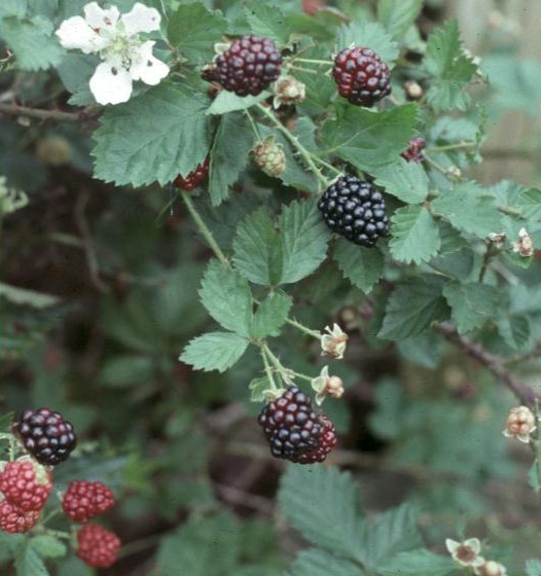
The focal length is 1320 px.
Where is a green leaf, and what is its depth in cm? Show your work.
Location: (152, 137)
Endpoints: (95, 166), (207, 104)
Apparent span = √((207 − 95)² + (166 − 104)²) = 128 px
Physical span ≈ 3.8 cm
Distance = focal length × physical span ÷ apparent span = 1320 × 3.8 ÷ 128 = 39.2 cm
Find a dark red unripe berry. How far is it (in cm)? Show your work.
Location: (249, 65)
Endpoints: (219, 81), (278, 49)
Apparent span = √((278 − 219)² + (81 − 49)²) = 67 px
Physical span ≈ 1.8 cm
Distance = focal length × physical span ÷ apparent span = 1320 × 1.8 ÷ 67 = 35.5 cm
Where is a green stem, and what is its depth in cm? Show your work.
Location: (294, 143)
Endpoints: (260, 104), (328, 184)
Apparent span = √((328 − 260)² + (184 − 104)²) = 105 px
Physical span ≈ 3.1 cm
Distance = focal length × physical span ÷ apparent span = 1320 × 3.1 ÷ 105 = 39.0 cm
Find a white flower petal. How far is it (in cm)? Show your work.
Location: (79, 36)
Endpoints: (60, 26), (103, 46)
Apparent span = √((103 − 60)² + (46 − 26)²) = 47 px
Physical span ≈ 1.4 cm
Distance = focal length × physical span ÷ apparent span = 1320 × 1.4 ÷ 47 = 39.3 cm
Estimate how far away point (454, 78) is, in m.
0.431
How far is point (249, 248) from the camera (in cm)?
39.6
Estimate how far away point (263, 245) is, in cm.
39.4
